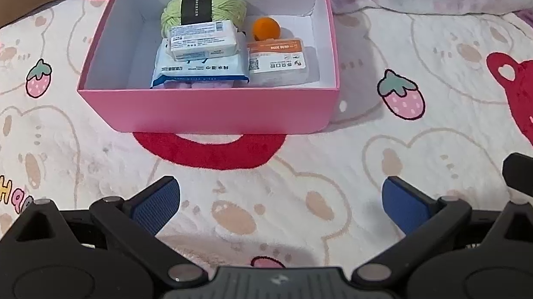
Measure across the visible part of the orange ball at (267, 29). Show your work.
True size: about 4.0 cm
Edge pixels: (252, 29), (280, 29)
Size in the image = 280 - 252 = 28 px
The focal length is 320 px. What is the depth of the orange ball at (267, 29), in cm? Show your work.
Depth = focal length * true size / size in the image = 320 * 4.0 / 28 = 45.7 cm
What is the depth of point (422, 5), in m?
0.49
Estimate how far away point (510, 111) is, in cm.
40.6
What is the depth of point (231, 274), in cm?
6.0
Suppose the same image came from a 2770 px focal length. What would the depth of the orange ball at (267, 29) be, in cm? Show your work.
Depth = focal length * true size / size in the image = 2770 * 4.0 / 28 = 395.7 cm
